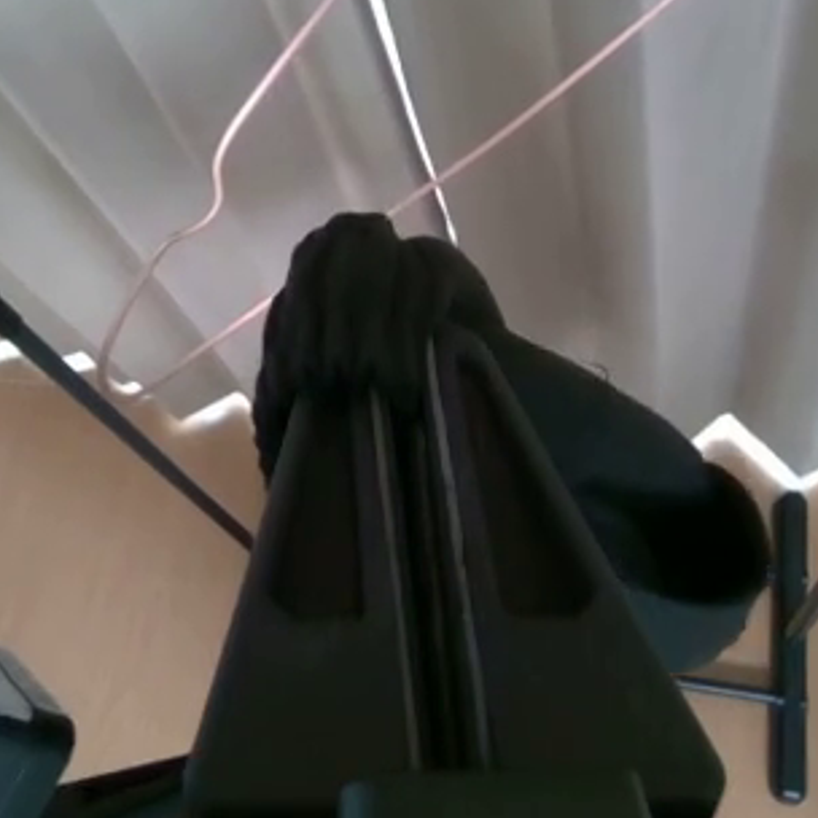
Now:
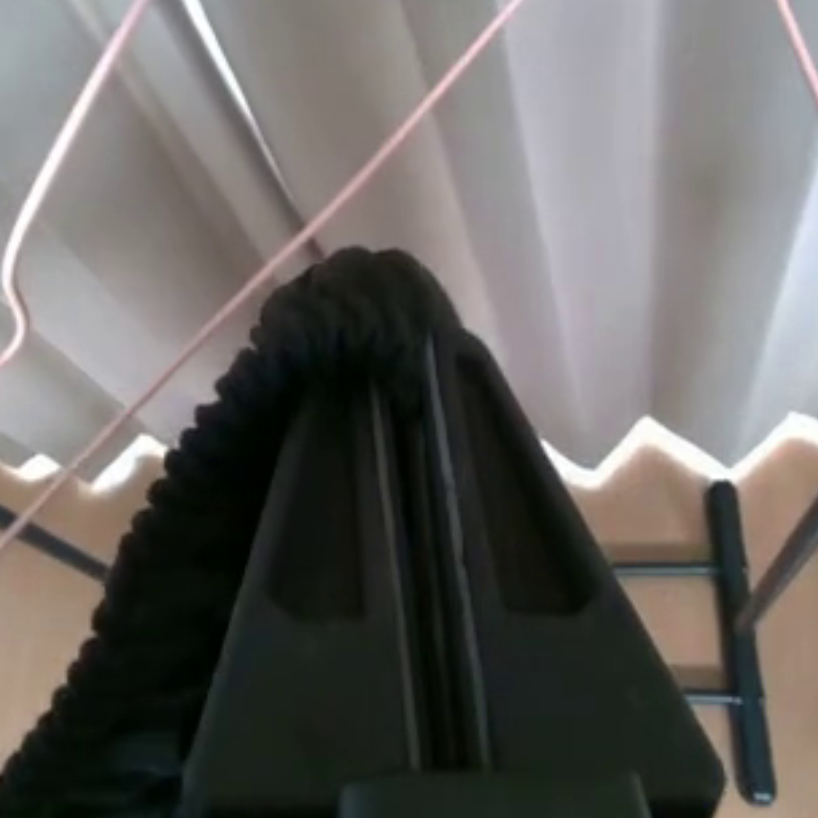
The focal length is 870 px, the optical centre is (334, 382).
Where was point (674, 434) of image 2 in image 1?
[752, 436]
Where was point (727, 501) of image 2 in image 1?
[796, 512]
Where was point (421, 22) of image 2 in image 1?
[565, 14]
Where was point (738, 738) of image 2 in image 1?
[775, 737]
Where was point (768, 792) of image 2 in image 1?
[798, 791]
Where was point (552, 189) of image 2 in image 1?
[665, 181]
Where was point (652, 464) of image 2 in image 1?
[729, 464]
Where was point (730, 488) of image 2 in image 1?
[800, 499]
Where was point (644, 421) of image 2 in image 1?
[725, 419]
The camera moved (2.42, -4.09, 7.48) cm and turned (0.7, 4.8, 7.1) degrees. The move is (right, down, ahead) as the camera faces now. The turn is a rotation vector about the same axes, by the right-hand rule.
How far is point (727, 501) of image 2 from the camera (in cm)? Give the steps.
In image 1: (796, 512)
Lens distortion: small
With the camera's turn undone = (796, 512) rotated by (-0.7, -4.8, -7.1) degrees = (720, 466)
Disparity in y = 466 - 501 = -35 px
Pixels from centre = 466 - 382 = 84 px
Depth = (focal length * move down - pixels from centre * move ahead) / disparity = (870 * (-4.09) - 84 * 7.48) / (-35) = (-3558.3 - 628.32) / (-35) = -4186.62 / (-35) = 119.6 cm
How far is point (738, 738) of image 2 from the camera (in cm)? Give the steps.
In image 1: (775, 737)
Lens distortion: small
With the camera's turn undone = (775, 737) rotated by (-0.7, -4.8, -7.1) degrees = (728, 684)
Disparity in y = 684 - 738 = -54 px
Pixels from centre = 684 - 382 = 302 px
Depth = (focal length * move down - pixels from centre * move ahead) / disparity = (870 * (-4.09) - 302 * 7.48) / (-54) = (-3558.3 - 2258.96) / (-54) = -5817.26 / (-54) = 107.7 cm
